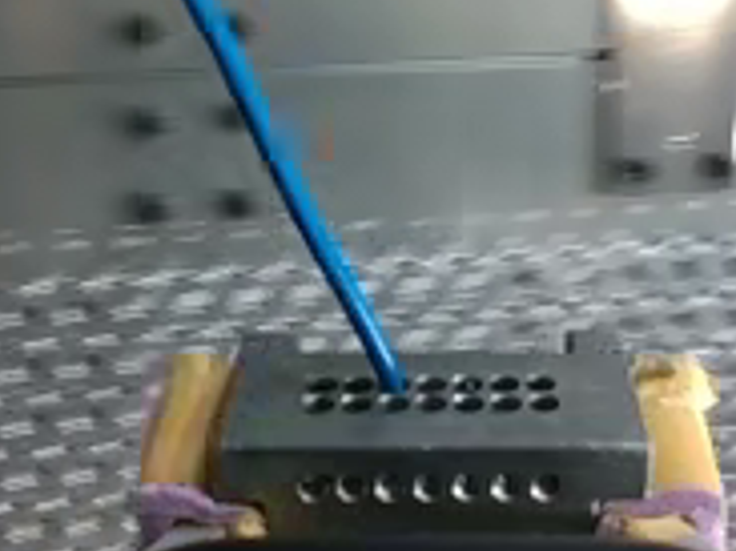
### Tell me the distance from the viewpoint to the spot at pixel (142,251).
42.3 cm

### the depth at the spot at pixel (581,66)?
41.6 cm

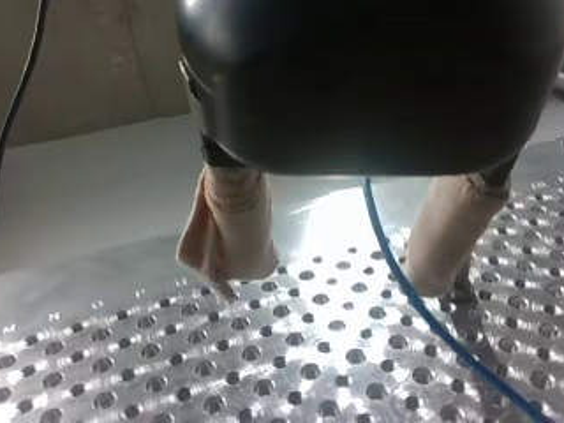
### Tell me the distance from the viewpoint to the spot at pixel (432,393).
20.0 cm

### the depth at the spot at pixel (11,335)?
25.5 cm

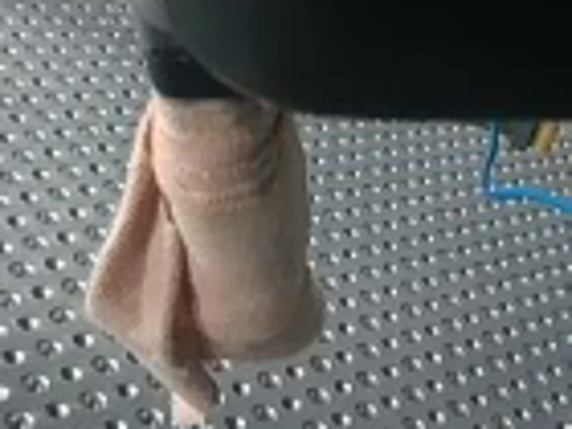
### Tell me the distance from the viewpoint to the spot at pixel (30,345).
44.8 cm

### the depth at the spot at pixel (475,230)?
63.7 cm

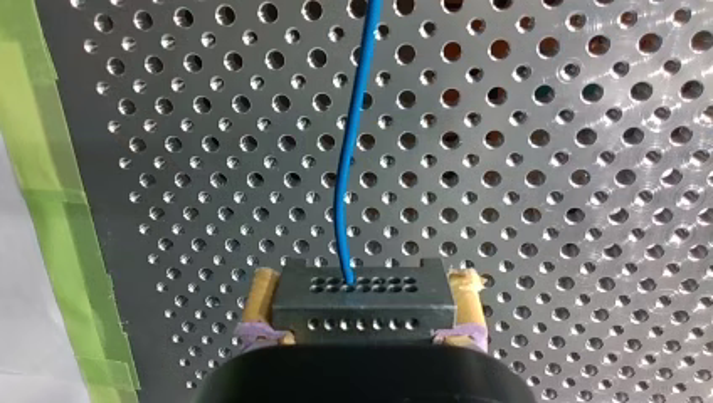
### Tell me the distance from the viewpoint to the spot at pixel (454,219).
26.0 cm

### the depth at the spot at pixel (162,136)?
25.9 cm

